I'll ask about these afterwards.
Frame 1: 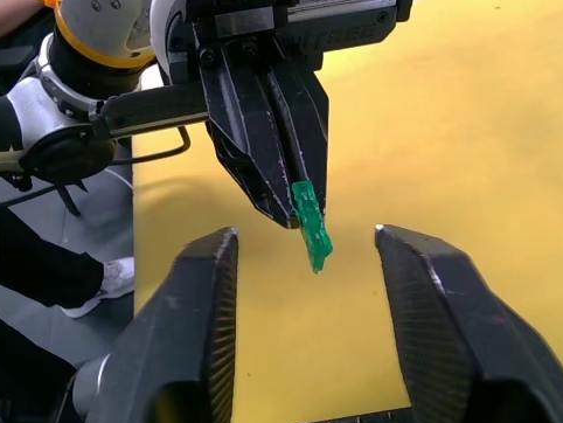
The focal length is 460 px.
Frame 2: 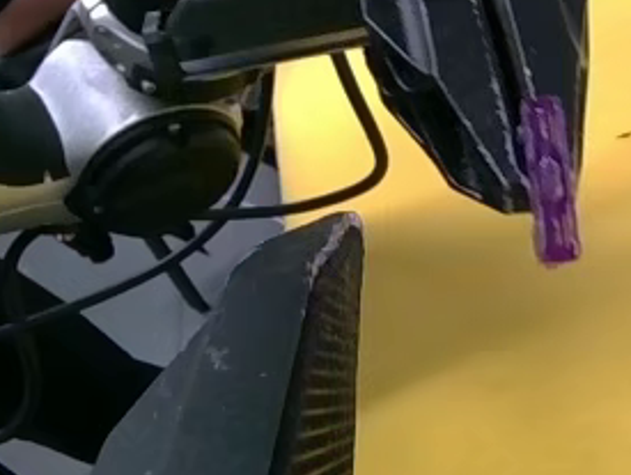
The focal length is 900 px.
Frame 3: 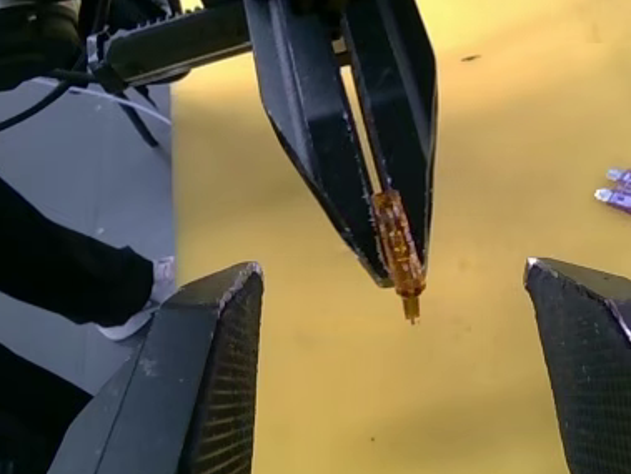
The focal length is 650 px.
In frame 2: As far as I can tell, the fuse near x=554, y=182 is 101 mm from the camera.
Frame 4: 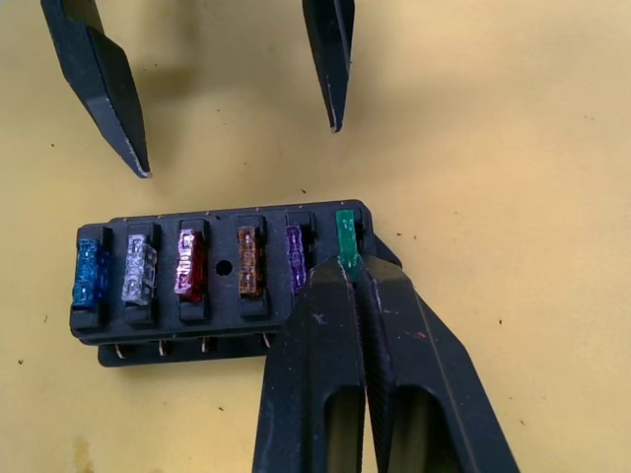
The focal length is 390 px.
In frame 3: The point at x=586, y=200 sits 248 mm from the camera.
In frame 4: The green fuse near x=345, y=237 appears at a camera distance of 103 mm.
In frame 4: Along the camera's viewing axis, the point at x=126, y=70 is 144 mm out.
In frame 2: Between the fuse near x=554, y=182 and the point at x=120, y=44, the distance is 239 mm.
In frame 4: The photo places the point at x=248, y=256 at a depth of 113 mm.
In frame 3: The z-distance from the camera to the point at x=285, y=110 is 119 mm.
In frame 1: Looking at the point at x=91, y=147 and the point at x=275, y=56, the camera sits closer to the point at x=275, y=56.
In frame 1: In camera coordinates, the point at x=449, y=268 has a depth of 73 mm.
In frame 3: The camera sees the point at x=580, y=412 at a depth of 82 mm.
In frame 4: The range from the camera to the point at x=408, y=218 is 145 mm.
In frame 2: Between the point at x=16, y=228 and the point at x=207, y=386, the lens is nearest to the point at x=207, y=386.
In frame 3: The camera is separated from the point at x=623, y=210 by 240 mm.
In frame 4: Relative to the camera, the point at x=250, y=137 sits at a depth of 156 mm.
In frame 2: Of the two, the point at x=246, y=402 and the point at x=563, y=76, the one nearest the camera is the point at x=246, y=402.
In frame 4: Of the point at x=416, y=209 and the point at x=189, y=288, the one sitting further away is the point at x=416, y=209.
